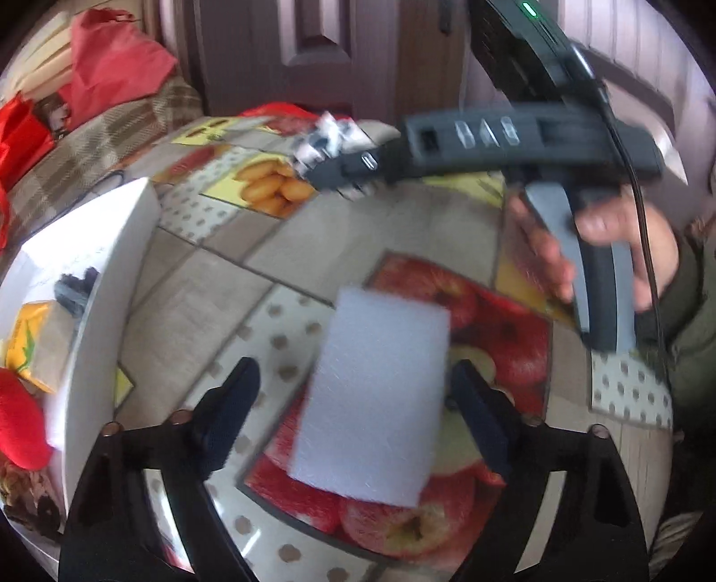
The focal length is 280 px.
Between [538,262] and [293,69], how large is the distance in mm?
731

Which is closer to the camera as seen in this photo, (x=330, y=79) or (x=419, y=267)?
(x=419, y=267)

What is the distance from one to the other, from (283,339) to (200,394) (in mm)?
53

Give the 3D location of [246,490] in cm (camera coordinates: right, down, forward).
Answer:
(-4.5, 8.3, 8.7)

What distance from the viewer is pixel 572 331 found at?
0.13 meters

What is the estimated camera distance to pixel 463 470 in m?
0.09

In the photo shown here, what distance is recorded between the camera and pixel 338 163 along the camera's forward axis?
0.393 feet

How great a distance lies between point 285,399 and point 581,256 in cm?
15.8

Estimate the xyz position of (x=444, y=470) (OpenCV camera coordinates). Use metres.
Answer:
(0.038, 0.074, 0.094)

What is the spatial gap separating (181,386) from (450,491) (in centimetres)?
13.6

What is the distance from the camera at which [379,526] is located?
80 millimetres

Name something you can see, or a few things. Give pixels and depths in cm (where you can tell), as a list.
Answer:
- open white box (112, 269)
- cloth (327, 134): 12.5 cm
- yellow packet (27, 336)
- fruit-print tablecloth (313, 251): 17.6 cm
- white sponge (381, 394)

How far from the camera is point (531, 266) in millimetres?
169

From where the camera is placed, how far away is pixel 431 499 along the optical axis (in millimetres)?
86

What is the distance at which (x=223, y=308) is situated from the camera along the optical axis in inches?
5.79

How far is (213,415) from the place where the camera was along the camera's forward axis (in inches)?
2.69

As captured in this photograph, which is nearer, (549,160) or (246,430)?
(549,160)
